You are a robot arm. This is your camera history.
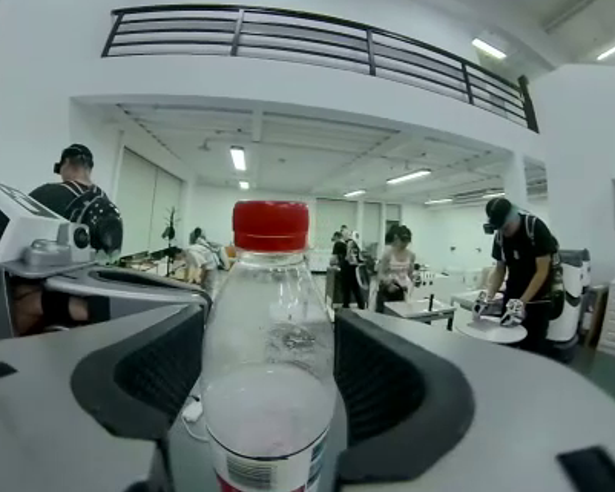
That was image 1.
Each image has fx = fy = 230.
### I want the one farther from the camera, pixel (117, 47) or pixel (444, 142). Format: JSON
{"result": "pixel (444, 142)"}

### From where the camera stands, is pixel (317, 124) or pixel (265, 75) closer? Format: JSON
{"result": "pixel (265, 75)"}

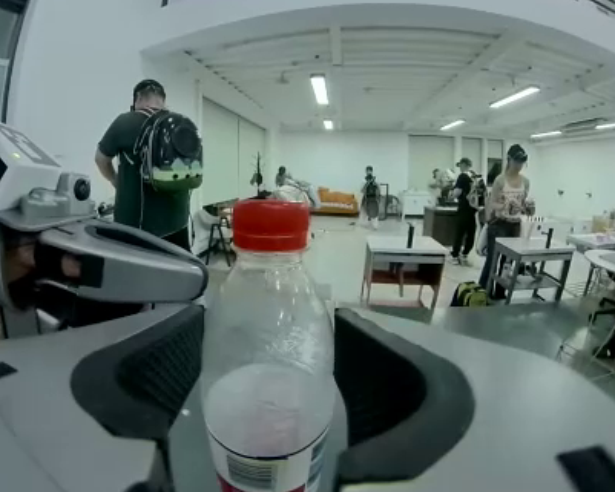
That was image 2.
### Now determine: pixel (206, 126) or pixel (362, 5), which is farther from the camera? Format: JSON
{"result": "pixel (206, 126)"}

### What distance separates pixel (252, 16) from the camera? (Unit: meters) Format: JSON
{"result_m": 1.32}

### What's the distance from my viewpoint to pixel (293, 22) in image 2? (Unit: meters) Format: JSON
{"result_m": 1.46}

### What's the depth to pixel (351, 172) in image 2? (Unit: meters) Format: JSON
{"result_m": 6.50}

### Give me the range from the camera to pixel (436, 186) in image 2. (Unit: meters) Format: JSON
{"result_m": 6.29}

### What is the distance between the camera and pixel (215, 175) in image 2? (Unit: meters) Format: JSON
{"result_m": 4.03}

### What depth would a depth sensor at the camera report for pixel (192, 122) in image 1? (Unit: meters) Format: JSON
{"result_m": 2.74}

